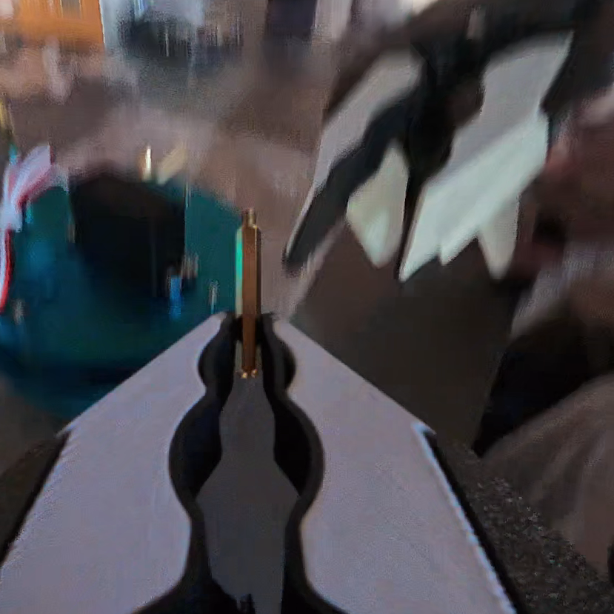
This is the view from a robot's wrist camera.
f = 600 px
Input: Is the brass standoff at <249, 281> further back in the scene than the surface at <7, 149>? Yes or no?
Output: No
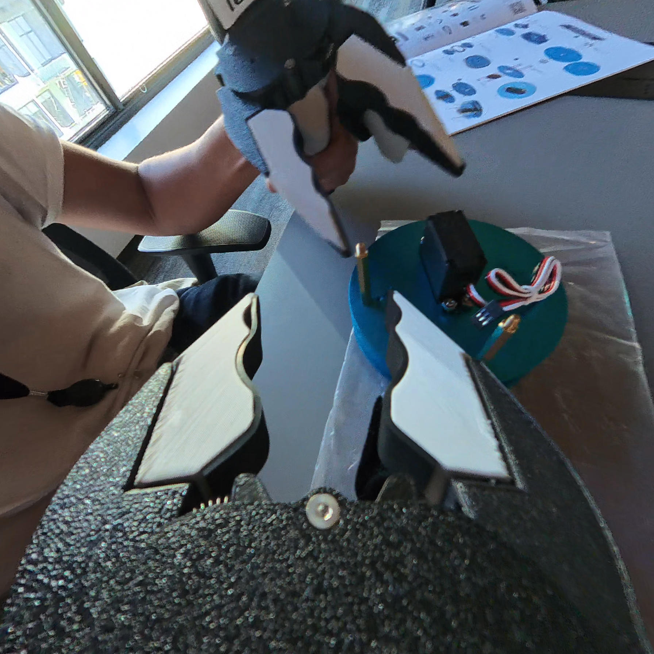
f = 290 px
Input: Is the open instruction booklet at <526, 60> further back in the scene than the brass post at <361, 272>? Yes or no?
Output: Yes
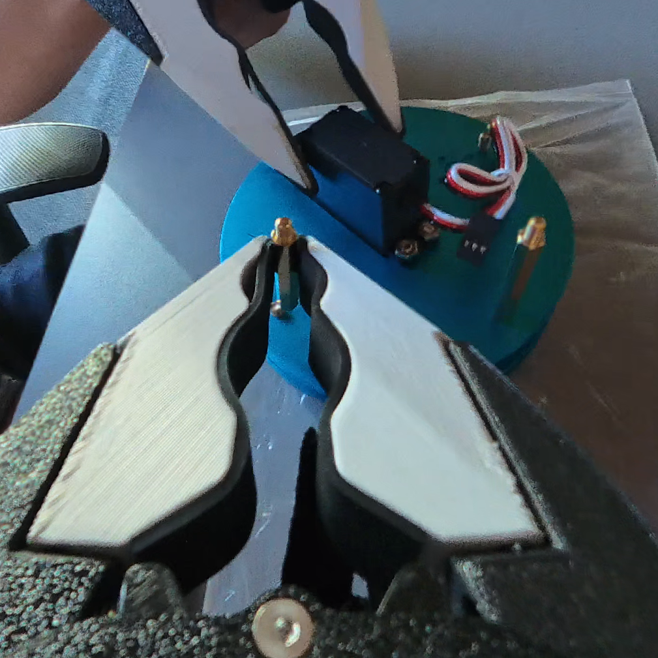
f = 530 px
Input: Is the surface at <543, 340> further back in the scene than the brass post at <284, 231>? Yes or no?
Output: Yes
